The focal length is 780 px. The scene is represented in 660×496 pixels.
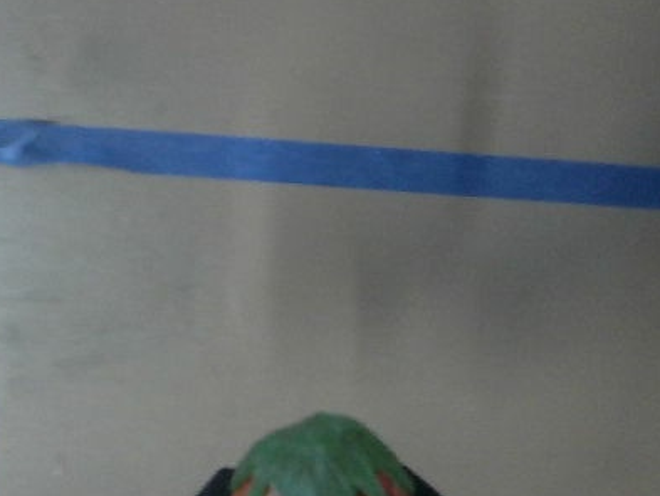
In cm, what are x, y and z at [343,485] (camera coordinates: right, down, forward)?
(0.2, 3.8, 12.8)

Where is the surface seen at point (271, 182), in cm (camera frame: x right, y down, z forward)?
(-1.3, -1.5, 17.7)

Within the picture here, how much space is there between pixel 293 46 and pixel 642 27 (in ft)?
0.246

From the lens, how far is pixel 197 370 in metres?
0.192

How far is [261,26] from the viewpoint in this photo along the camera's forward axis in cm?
16.5

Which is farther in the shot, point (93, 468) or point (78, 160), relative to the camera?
point (93, 468)

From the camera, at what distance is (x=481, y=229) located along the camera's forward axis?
0.610 ft

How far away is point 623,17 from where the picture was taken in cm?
17.2

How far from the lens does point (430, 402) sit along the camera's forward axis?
0.658 ft

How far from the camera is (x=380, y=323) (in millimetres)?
192

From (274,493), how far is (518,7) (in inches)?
4.38

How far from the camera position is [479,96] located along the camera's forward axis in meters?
0.175

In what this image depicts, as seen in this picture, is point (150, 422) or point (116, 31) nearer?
point (116, 31)

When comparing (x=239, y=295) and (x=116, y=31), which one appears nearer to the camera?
(x=116, y=31)

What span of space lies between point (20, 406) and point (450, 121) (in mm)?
125

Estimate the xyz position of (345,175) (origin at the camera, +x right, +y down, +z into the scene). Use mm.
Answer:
(3, -16, 179)

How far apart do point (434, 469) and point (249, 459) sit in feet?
0.273

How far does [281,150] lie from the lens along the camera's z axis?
175 mm

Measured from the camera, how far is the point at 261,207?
0.588 ft

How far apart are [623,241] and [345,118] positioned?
7.2 centimetres

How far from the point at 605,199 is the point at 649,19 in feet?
0.132
